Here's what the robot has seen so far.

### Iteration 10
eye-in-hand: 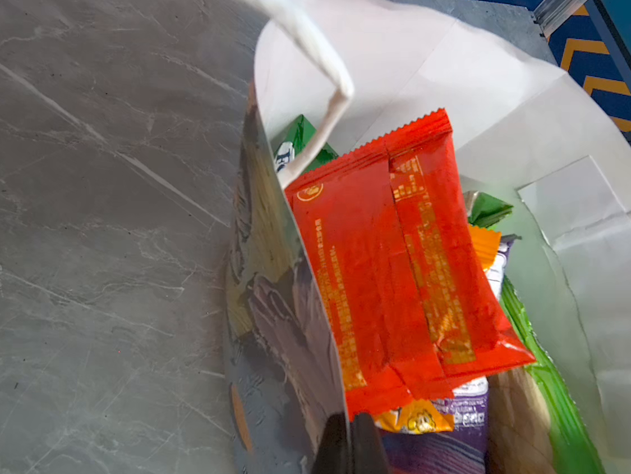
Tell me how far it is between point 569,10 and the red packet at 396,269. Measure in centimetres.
81.6 cm
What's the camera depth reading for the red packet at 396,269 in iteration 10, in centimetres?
13.6 cm

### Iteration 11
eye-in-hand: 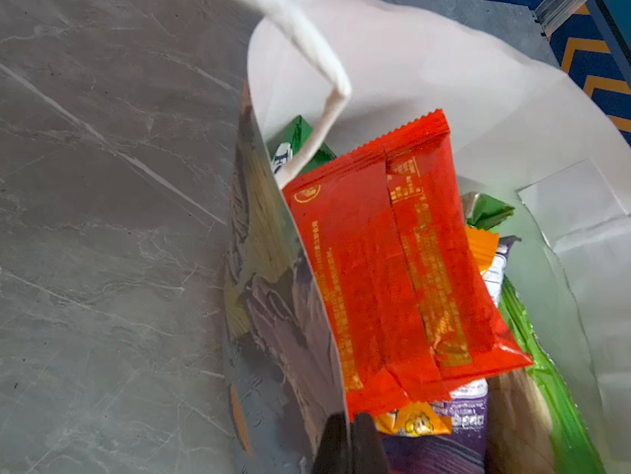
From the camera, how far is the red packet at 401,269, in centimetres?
13.4 cm
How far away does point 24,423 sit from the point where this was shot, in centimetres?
28.7 cm
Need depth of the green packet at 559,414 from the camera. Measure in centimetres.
16.6 cm
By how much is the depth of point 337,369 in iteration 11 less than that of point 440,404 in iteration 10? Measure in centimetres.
7.2 cm
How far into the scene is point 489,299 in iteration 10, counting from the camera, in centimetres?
12.0 cm
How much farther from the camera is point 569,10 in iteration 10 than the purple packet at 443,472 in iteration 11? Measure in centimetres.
49.0 cm
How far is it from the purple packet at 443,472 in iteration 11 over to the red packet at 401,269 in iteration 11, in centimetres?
10.3 cm
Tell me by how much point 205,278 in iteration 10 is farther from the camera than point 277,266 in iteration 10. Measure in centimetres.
22.9 cm
